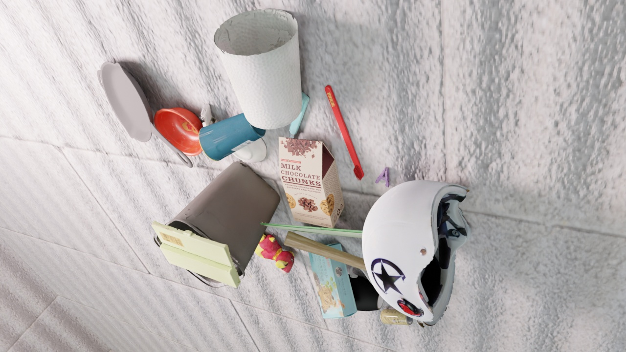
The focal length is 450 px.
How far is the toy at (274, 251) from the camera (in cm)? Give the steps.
Edges: (259, 241), (294, 262)
Real size ≈ 10.9 cm
Apparent size = √((294 - 259)² + (262 - 241)²) = 41 px
Distance = focal length · real size / apparent size = 450 · 10.9 / 41 = 119.6 cm
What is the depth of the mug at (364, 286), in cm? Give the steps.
Edges: (353, 267), (364, 311)
Real size ≈ 11.4 cm
Apparent size = √((364 - 353)² + (311 - 267)²) = 45 px
Distance = focal length · real size / apparent size = 450 · 11.4 / 45 = 114.0 cm
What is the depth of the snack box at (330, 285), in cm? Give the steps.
Edges: (321, 256), (336, 318)
Real size ≈ 15.7 cm
Apparent size = √((336 - 321)² + (318 - 256)²) = 64 px
Distance = focal length · real size / apparent size = 450 · 15.7 / 64 = 110.4 cm
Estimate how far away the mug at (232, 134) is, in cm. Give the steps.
Edges: (210, 158), (264, 129)
Real size ≈ 12.5 cm
Apparent size = √((264 - 210)² + (158 - 129)²) = 61 px
Distance = focal length · real size / apparent size = 450 · 12.5 / 61 = 92.2 cm
